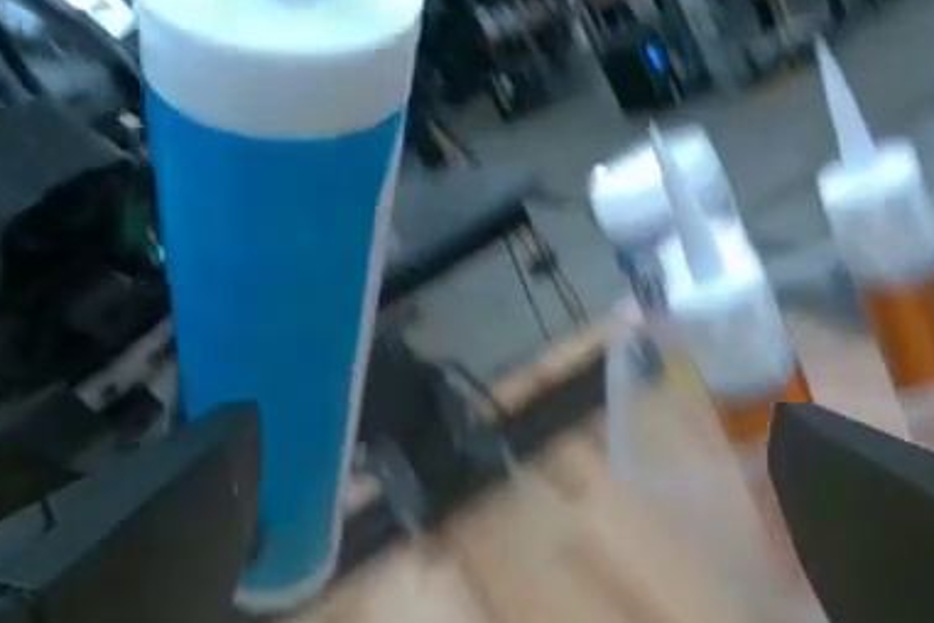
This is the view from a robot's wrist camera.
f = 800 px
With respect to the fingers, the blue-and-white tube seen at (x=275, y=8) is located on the left.
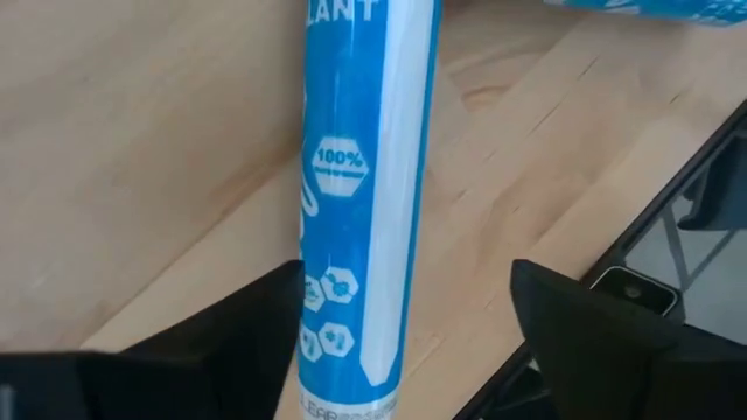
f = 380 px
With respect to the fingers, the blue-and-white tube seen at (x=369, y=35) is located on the left.
